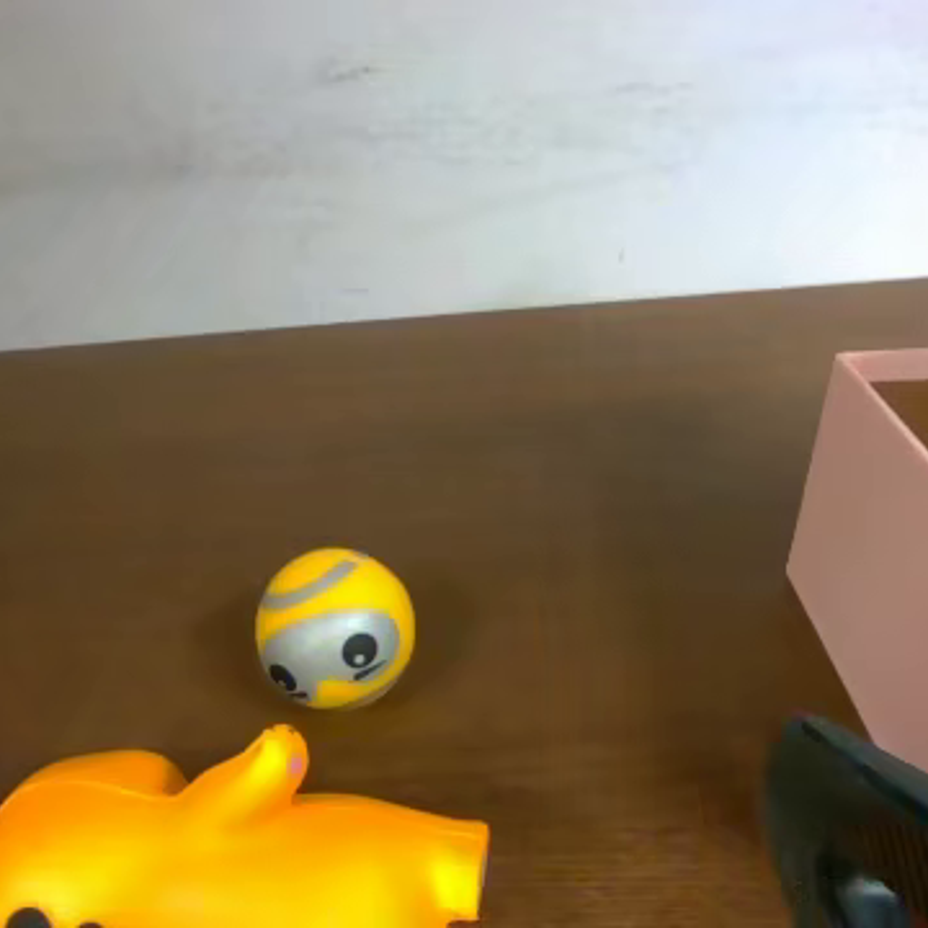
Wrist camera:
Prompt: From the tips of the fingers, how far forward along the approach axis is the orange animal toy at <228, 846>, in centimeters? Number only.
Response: 8.1

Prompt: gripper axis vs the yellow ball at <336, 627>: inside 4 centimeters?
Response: No

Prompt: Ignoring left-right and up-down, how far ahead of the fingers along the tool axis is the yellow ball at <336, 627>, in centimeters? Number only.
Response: 16.8

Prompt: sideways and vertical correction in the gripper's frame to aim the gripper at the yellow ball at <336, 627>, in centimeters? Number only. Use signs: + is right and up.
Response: [-1.2, -10.8]

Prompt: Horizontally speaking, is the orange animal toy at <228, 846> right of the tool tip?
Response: No

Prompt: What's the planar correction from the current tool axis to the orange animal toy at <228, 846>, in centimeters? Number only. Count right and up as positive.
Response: [-3.7, -11.3]

